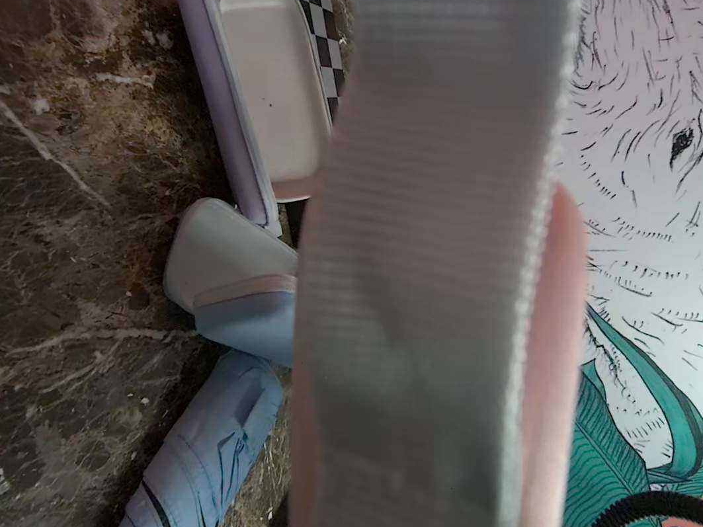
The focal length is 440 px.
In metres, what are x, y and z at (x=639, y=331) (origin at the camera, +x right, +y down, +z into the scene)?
(0.486, 0.106, 0.710)

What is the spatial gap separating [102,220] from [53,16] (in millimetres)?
111

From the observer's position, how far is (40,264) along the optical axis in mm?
255

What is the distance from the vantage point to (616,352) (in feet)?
2.40

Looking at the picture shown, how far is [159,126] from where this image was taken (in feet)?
1.07

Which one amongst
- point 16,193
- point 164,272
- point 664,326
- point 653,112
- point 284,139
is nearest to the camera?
point 16,193

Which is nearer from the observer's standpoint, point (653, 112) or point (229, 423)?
point (229, 423)

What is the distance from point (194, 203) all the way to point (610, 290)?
67.7 centimetres

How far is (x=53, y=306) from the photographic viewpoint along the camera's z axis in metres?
0.26

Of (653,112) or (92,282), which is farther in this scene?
(653,112)

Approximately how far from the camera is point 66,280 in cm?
26.7

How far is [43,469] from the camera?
0.26 m

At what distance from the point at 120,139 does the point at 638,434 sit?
2.807 ft

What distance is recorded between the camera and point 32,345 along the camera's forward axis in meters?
0.25

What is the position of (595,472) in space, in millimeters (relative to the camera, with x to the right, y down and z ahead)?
(439, 346, 787)

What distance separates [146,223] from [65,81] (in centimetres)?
9.1

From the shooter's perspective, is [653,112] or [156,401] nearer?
[156,401]

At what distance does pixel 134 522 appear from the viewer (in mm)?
280

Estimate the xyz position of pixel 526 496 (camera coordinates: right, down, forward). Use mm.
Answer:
(26, 31, 66)

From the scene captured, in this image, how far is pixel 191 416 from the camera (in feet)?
1.05

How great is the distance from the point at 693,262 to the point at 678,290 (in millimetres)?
48

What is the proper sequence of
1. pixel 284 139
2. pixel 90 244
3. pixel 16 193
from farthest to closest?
pixel 284 139 → pixel 90 244 → pixel 16 193

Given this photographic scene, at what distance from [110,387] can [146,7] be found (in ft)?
0.78
